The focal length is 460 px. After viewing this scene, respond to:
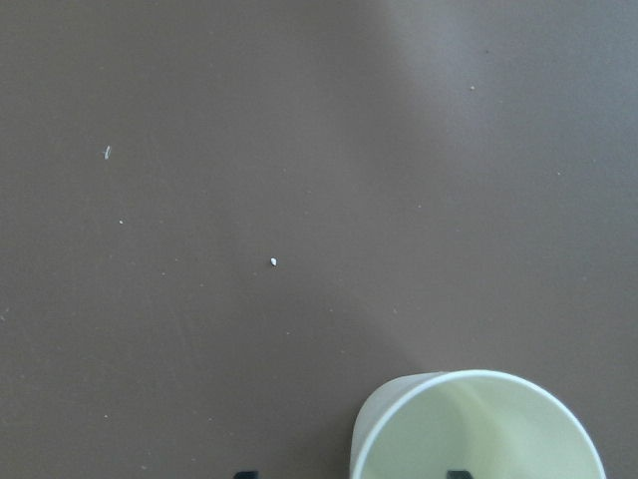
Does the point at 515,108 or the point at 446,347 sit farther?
the point at 515,108

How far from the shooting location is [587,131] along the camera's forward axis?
0.24m

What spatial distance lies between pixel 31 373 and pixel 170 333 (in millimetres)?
65

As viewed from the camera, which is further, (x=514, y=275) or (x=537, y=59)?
(x=537, y=59)

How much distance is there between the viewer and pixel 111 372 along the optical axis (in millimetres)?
213

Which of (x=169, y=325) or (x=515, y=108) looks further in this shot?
(x=515, y=108)

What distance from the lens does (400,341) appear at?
0.22 m

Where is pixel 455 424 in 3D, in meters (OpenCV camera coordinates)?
(0.062, 0.083, 0.211)

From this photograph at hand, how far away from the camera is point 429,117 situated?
242mm

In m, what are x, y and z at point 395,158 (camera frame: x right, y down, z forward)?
(0.039, -0.043, 0.237)

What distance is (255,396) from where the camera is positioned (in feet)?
0.70

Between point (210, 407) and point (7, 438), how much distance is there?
0.299ft

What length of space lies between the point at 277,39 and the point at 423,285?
0.491ft

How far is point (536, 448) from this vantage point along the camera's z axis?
16.1cm

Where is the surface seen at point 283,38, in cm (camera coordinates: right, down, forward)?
(-1.9, -10.8, 24.7)

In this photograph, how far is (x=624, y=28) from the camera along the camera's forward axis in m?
0.26

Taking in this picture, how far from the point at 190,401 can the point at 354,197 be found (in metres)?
0.12

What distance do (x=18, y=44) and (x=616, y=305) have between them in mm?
333

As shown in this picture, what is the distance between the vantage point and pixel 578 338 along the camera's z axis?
224 mm

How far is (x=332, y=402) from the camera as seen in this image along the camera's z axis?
0.21 m

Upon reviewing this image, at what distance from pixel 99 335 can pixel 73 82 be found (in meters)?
0.13
